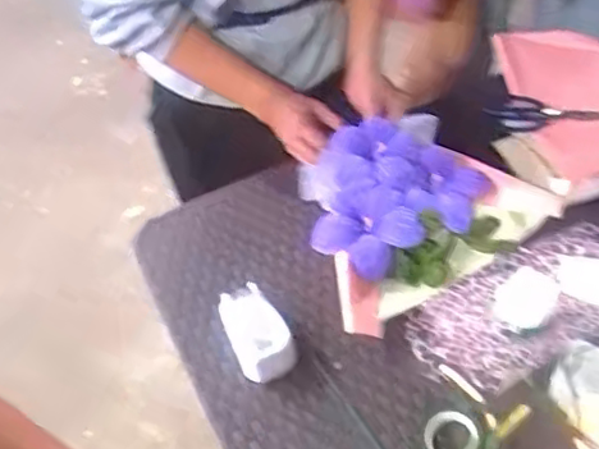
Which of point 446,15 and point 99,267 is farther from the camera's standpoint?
point 99,267

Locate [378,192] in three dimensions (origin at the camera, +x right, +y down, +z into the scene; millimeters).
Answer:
(93, -37, 884)

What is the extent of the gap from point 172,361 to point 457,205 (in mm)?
1143

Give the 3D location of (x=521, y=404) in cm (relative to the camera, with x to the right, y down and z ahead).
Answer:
(22.3, 18.2, 74.2)

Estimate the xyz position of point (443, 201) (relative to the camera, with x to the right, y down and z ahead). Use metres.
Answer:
(0.173, -0.027, 0.897)

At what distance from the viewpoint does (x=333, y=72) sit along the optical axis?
109.3 cm

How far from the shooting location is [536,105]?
110.5 centimetres

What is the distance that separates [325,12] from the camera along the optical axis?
3.499 ft

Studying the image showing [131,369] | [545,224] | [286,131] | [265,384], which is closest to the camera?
[265,384]

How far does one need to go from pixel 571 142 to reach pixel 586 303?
34.0cm

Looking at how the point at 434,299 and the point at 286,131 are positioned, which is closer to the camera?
the point at 434,299

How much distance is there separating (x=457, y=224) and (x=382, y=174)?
4.41 inches

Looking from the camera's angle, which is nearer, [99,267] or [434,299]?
[434,299]

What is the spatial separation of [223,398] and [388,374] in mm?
171

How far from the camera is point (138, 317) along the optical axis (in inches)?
77.05

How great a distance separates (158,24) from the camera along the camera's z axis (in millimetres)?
942

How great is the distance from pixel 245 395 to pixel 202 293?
146mm

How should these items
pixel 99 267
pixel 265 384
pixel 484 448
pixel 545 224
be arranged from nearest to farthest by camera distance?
pixel 484 448
pixel 265 384
pixel 545 224
pixel 99 267

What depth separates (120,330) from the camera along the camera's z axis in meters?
1.959

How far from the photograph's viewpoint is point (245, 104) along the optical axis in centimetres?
102.7

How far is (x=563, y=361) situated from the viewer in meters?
0.748

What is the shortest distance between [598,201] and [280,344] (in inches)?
17.75

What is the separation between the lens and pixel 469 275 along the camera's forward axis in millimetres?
857
